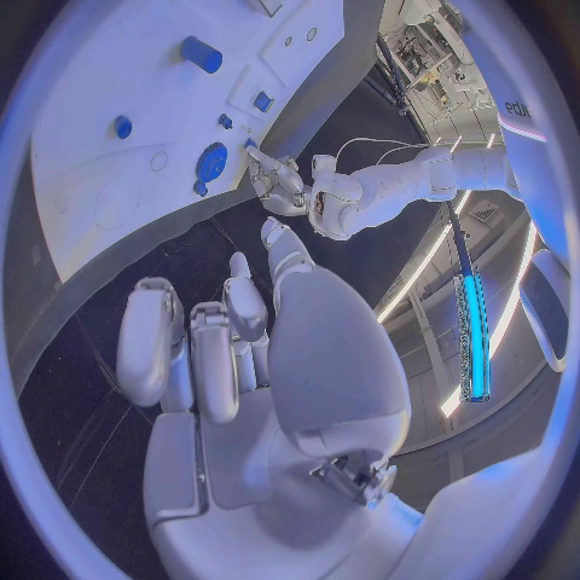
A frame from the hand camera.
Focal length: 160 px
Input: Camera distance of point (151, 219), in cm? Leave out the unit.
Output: 19
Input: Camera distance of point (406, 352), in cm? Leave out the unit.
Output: 209
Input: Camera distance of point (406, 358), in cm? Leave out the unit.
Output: 208
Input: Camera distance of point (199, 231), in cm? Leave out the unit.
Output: 72
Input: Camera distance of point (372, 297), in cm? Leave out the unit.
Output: 119
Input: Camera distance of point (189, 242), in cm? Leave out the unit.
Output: 67
